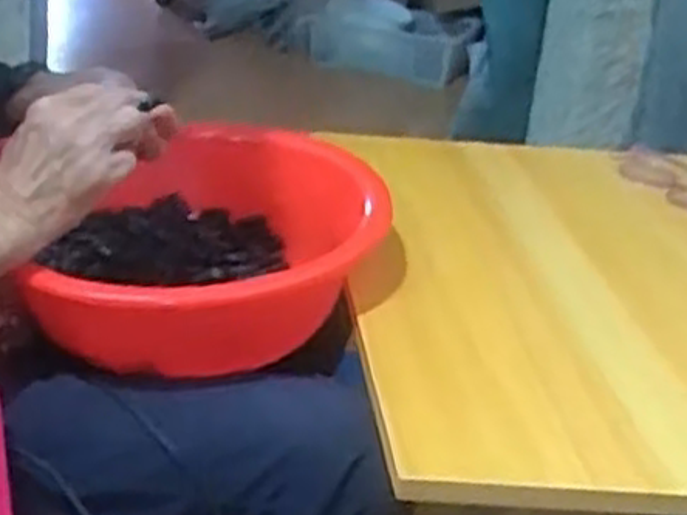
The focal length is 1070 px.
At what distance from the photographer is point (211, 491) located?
721 millimetres

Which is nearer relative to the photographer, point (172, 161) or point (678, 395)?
point (172, 161)

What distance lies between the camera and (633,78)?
182.3 cm

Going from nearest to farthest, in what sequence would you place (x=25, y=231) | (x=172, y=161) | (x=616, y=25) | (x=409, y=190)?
1. (x=25, y=231)
2. (x=172, y=161)
3. (x=409, y=190)
4. (x=616, y=25)

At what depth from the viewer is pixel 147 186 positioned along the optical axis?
0.945 m

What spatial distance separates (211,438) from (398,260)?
190 millimetres

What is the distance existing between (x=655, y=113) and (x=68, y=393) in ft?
4.280

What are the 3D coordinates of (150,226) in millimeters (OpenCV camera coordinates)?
(-176, -28, 966)

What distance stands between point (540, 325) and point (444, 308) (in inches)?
4.09

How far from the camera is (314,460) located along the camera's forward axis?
71.9 cm

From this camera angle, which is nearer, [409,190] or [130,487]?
[130,487]

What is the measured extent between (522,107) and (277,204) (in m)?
1.159

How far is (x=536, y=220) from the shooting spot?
1.166 meters

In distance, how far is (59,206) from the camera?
2.338ft

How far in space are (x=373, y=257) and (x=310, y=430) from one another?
13.8cm

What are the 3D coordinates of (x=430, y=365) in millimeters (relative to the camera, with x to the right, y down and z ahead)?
(96, 122, 1249)

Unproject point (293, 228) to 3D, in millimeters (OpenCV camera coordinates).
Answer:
(-46, -27, 969)

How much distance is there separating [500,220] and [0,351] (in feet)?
1.898

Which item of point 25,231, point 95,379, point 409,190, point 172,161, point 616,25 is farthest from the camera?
point 616,25

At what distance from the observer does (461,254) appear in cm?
119.6

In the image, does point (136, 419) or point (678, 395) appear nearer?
point (136, 419)

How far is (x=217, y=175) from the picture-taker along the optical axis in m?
0.944

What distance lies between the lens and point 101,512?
0.724 meters
